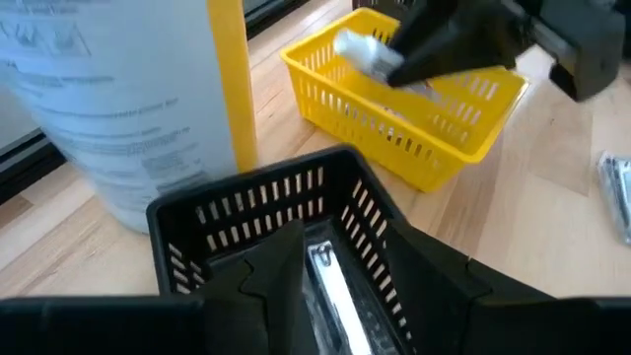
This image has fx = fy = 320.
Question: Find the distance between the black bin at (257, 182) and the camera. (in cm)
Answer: 16.8 cm.

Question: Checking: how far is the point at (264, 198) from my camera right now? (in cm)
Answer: 19.6 cm.

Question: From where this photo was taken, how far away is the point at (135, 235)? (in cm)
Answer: 19.7 cm.

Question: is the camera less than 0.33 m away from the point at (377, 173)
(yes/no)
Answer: Yes.

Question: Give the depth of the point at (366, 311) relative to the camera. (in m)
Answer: 0.176 m.

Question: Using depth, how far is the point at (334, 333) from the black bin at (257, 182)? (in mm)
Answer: 87 mm.

